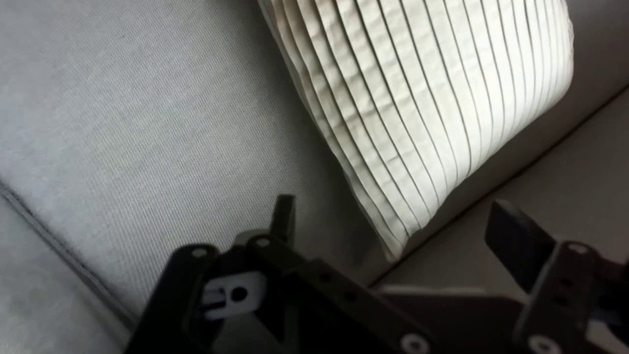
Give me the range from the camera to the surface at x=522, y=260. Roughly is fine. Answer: 132 mm
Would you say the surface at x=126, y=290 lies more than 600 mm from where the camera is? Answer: nope
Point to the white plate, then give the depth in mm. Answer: not visible
